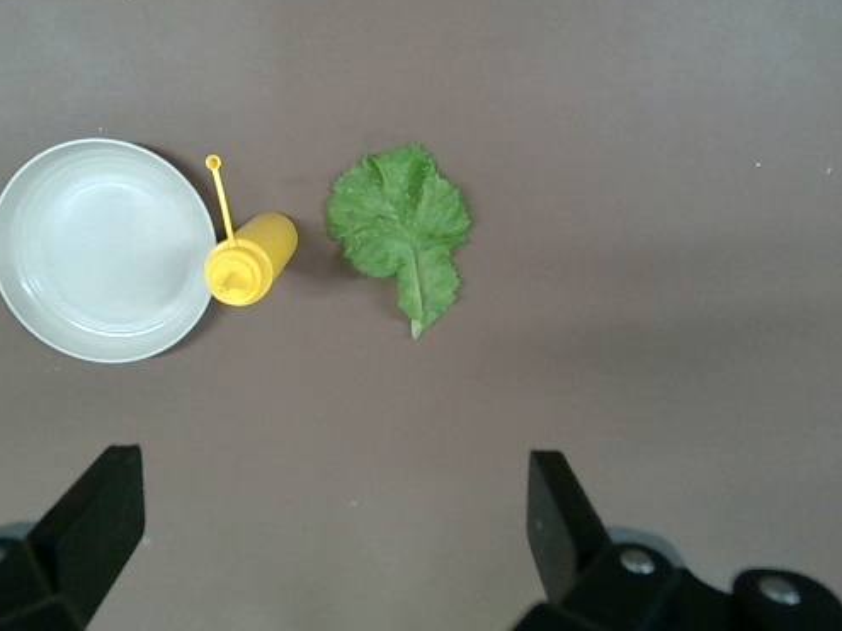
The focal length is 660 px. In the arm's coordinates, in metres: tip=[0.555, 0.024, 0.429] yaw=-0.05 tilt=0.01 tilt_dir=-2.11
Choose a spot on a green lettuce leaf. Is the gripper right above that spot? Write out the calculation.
Green lettuce leaf: at (398, 218)
Going straight down, the gripper lands at: (370, 235)
Error right in the picture ≈ 0.024 m
Error up in the picture ≈ 0.014 m
Picture right, in the arm's axes = (cos(yaw), sin(yaw)) = (cos(-0.05), sin(-0.05)) = (0.999, -0.050)
Picture up, in the arm's axes = (-sin(yaw), cos(yaw)) = (0.050, 0.999)
Move = error right × picture right + error up × picture up = 0.024 × (0.999, -0.050) + 0.014 × (0.050, 0.999) = (0.025, 0.013) m
Goal = tip + move = (0.555, 0.024) + (0.025, 0.013) = (0.580, 0.037) m
Distance to move = √(0.025² + 0.013²) = 0.028 m
Lined up (within 0.02 m)? 0.028 ≥ 0.02, so no
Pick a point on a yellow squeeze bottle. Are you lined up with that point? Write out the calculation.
Yellow squeeze bottle: at (242, 266)
Going straight down, the gripper lands at: (370, 235)
Error right in the picture ≈ -0.083 m
Error up in the picture ≈ -0.001 m
Picture right, in the arm's axes = (cos(yaw), sin(yaw)) = (cos(-0.05), sin(-0.05)) = (0.999, -0.050)
Picture up, in the arm's axes = (-sin(yaw), cos(yaw)) = (0.050, 0.999)
Move = error right × picture right + error up × picture up = -0.083 × (0.999, -0.050) + (-0.001) × (0.050, 0.999) = (-0.083, 0.003) m
Goal = tip + move = (0.555, 0.024) + (-0.083, 0.003) = (0.472, 0.027) m
Distance to move = √((-0.083)² + 0.003²) = 0.083 m
Lined up (within 0.02 m)? 0.083 ≥ 0.02, so no
